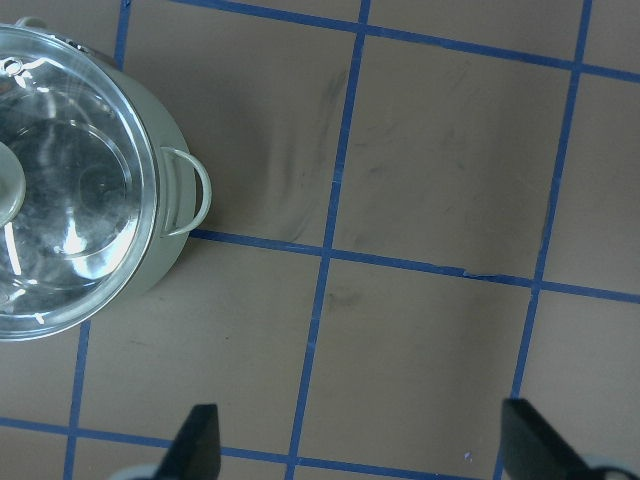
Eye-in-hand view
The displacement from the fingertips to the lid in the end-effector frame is 21.5 cm to the left, 7.1 cm up and 23.1 cm forward.
